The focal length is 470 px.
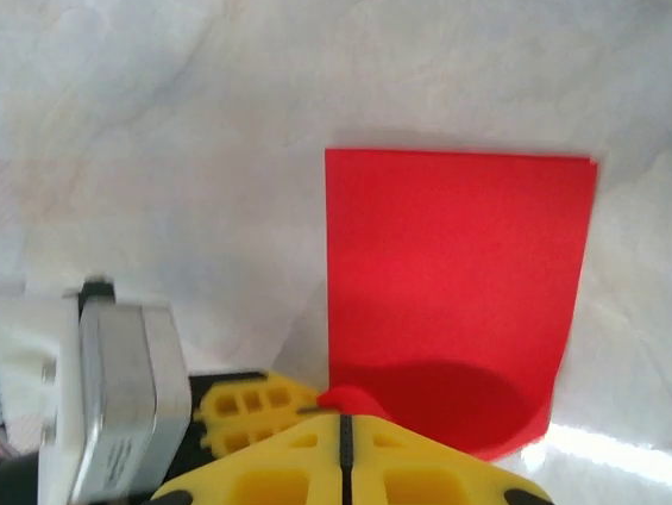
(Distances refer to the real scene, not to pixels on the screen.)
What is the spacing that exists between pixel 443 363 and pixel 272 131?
125mm

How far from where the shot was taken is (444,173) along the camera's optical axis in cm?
16.6

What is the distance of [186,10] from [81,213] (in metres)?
0.184

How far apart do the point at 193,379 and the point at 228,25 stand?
16.1cm

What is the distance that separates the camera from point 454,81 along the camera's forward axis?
158mm

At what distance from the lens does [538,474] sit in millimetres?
161

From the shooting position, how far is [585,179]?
0.453ft

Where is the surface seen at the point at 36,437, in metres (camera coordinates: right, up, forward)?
(-0.333, -0.206, 0.512)

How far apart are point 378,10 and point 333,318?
12.5 centimetres

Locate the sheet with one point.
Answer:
[458,249]

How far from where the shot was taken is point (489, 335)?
164mm

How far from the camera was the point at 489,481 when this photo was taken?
63 mm

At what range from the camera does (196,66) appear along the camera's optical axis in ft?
0.787

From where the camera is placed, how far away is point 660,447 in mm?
137

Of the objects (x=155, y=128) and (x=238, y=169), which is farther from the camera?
(x=155, y=128)

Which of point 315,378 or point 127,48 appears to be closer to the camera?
point 315,378

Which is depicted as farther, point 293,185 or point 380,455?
point 293,185

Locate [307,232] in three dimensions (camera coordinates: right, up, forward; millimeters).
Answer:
(-13, 9, 211)
